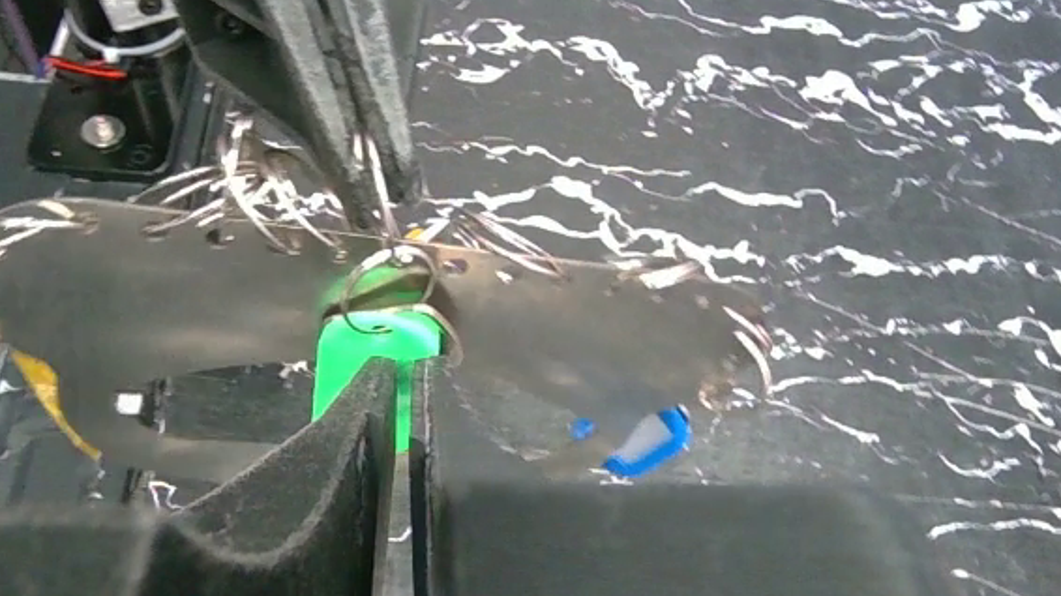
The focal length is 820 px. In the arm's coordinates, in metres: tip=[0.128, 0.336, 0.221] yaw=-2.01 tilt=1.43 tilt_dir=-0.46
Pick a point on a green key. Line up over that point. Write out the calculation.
Green key: at (370, 349)
Going straight down, the gripper lands at: (401, 372)
Error right in the image ≈ -0.007 m
Error up in the image ≈ 0.000 m
Image right, in the arm's axes = (cos(yaw), sin(yaw)) = (cos(-2.01), sin(-2.01)) = (-0.425, -0.905)
Image up, in the arm's axes = (-sin(yaw), cos(yaw)) = (0.905, -0.425)
Move = error right * image right + error up * image up = -0.007 * (-0.425, -0.905) + 0.000 * (0.905, -0.425) = (0.003, 0.006) m
Goal = tip + move = (0.128, 0.336) + (0.003, 0.006) = (0.131, 0.342) m
Length of the move = sqrt(0.003^2 + 0.006^2) = 0.007 m
Lined up before the move (within 0.02 m)? 0.007 < 0.02, so yes
